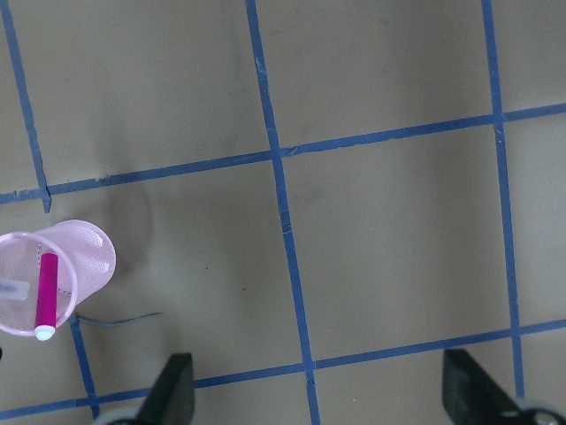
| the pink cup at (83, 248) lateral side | left |
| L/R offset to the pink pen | left: 0.214 meters |
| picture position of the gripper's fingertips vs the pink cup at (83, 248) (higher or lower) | lower |
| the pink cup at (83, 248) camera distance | 0.385 meters |
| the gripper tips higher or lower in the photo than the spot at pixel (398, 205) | lower |
